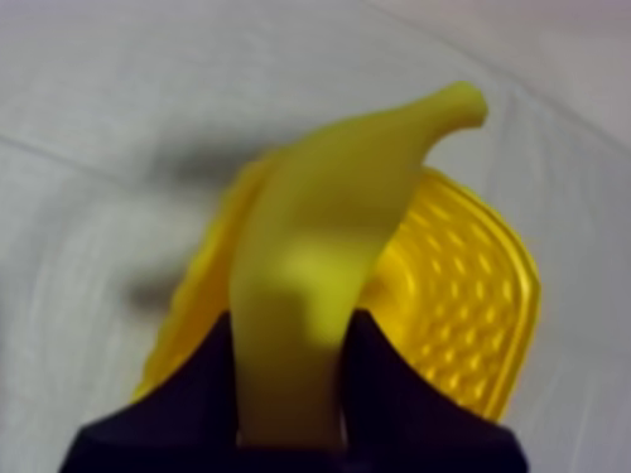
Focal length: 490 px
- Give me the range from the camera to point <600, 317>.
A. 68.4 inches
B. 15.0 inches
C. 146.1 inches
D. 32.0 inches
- B
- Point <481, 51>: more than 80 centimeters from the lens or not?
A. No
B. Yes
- A
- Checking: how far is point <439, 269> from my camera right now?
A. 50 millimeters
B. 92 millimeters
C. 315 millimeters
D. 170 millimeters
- C
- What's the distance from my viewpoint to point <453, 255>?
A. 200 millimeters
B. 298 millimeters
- B
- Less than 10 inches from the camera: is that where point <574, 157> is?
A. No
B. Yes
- A
